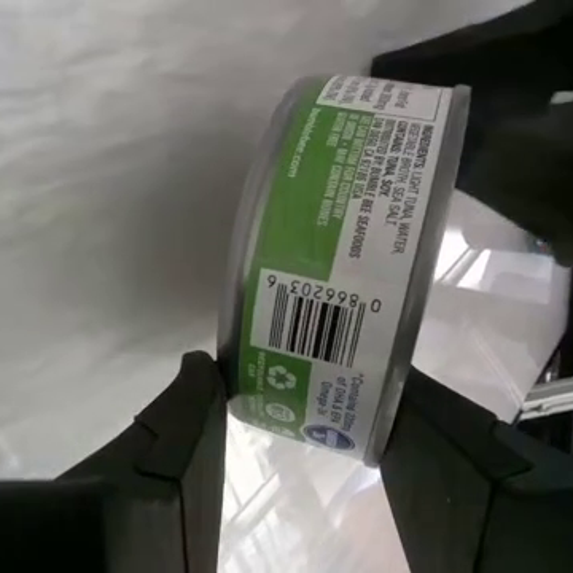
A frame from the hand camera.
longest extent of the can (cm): 6.5
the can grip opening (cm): 3.2
